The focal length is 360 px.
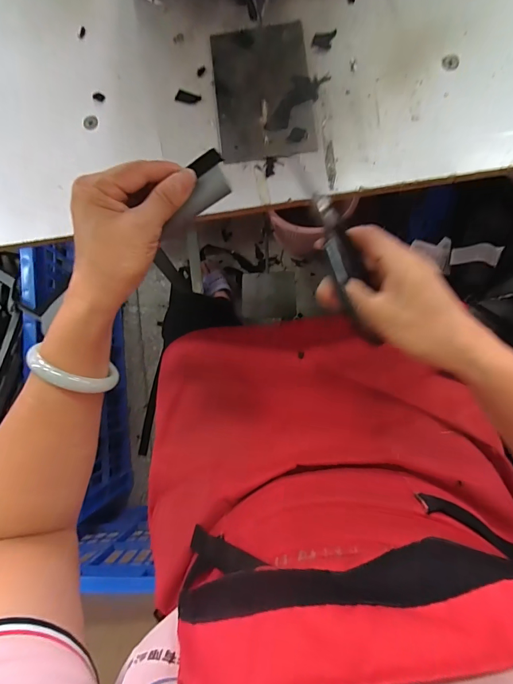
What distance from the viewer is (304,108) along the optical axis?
348 mm

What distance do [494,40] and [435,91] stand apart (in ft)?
0.246

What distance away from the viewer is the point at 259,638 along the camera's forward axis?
205 millimetres

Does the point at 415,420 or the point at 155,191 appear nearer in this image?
the point at 155,191

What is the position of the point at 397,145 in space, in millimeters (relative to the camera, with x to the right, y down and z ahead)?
(134, -186, 338)

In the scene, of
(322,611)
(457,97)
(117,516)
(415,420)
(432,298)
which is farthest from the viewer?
(117,516)

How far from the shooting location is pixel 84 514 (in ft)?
2.623

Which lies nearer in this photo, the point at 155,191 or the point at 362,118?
the point at 155,191

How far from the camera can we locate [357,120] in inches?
13.53

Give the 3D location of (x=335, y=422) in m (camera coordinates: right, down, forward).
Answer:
(0.099, 0.101, 0.448)

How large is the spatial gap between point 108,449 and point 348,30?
90.1 cm

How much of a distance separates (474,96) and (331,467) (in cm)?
39.9

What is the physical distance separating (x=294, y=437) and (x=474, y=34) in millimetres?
457

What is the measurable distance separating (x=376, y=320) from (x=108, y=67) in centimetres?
38.1

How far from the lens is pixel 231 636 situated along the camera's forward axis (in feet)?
0.680

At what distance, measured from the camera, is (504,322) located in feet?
1.540

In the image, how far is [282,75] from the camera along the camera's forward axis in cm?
35.3

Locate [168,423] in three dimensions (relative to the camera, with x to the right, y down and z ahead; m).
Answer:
(-0.117, 0.109, 0.476)

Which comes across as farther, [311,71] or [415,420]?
[415,420]

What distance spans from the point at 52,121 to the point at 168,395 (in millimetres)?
337

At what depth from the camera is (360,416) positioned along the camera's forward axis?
44.7 centimetres

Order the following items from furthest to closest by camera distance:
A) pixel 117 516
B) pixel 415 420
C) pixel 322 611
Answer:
pixel 117 516, pixel 415 420, pixel 322 611

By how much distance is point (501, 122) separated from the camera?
33.4 centimetres
